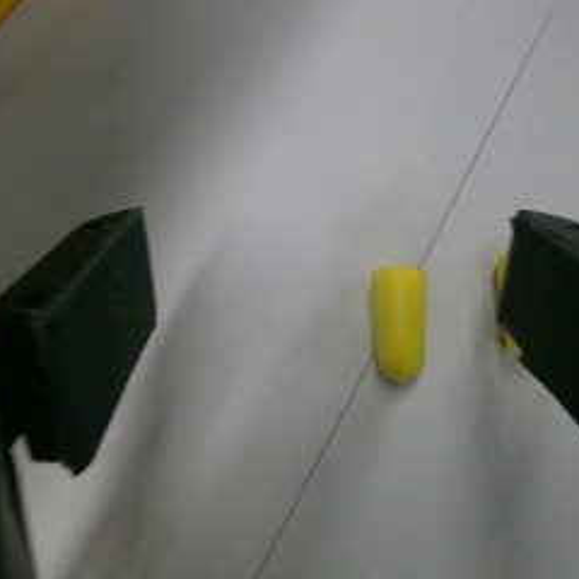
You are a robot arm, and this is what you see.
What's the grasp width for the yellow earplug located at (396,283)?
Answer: 1.0 centimeters.
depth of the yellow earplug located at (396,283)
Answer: 11.5 centimeters.
